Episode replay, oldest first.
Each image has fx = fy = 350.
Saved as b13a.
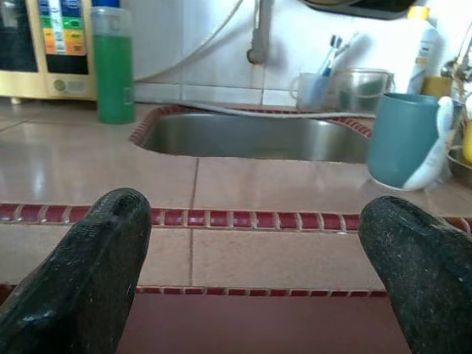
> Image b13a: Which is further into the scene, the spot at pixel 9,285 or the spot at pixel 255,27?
The spot at pixel 255,27
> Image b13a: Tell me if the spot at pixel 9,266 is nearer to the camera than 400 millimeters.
Yep
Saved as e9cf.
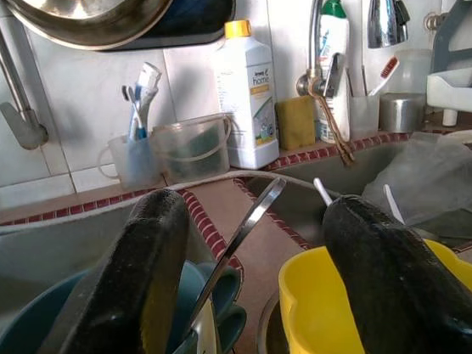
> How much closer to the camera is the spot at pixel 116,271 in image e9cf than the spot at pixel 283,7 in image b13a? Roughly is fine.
690 millimeters
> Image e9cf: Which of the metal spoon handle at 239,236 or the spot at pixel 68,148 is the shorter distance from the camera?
The metal spoon handle at 239,236
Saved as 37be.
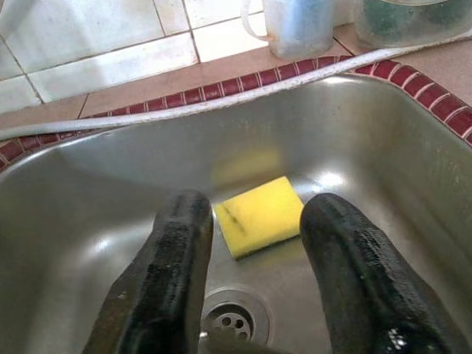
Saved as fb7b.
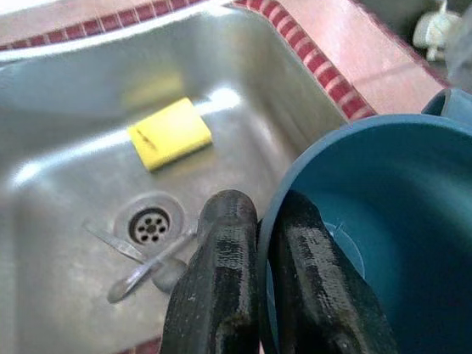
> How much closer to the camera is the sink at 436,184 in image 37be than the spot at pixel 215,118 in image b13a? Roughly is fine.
475 millimeters
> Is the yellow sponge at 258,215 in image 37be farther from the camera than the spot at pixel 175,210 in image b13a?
Yep
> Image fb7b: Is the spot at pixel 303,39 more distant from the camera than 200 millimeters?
Yep
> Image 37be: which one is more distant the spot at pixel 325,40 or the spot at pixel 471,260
The spot at pixel 325,40
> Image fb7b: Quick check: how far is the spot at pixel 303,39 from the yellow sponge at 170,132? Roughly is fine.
206 millimeters
